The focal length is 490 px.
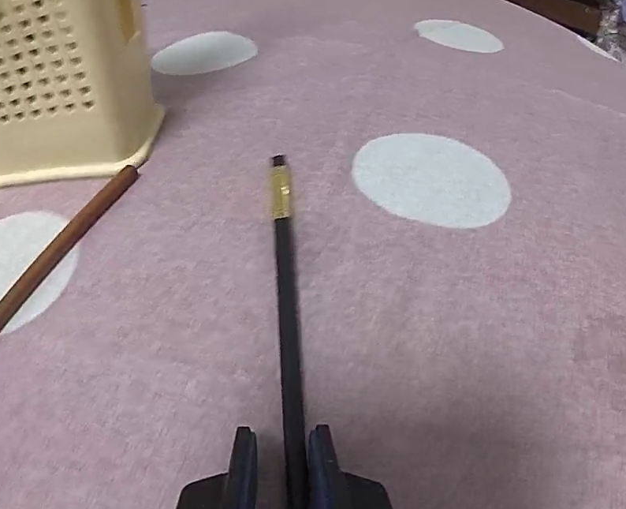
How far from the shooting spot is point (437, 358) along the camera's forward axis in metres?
0.146

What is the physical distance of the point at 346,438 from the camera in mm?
127

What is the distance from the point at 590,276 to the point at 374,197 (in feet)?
0.312

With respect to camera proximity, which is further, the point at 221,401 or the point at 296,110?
the point at 296,110

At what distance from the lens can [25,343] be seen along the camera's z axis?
146 mm

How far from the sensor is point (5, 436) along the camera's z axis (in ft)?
0.399

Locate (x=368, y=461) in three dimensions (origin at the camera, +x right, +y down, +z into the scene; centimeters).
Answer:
(1.6, 5.6, 12.3)

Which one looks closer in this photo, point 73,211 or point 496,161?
point 73,211

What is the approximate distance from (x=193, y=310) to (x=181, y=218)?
0.047 metres

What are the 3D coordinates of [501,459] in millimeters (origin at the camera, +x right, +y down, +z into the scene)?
(55, 57, 122)

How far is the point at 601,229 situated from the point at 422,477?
146mm

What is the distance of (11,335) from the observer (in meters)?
0.148

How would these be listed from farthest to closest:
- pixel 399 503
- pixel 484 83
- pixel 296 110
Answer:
pixel 484 83
pixel 296 110
pixel 399 503

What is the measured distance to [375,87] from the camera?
0.268 meters

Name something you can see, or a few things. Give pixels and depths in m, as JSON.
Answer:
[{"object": "black chopstick", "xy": [286, 299], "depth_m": 0.159}]

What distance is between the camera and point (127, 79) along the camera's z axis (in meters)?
0.191

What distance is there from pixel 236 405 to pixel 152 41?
299mm

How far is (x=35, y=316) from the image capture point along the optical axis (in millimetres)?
154
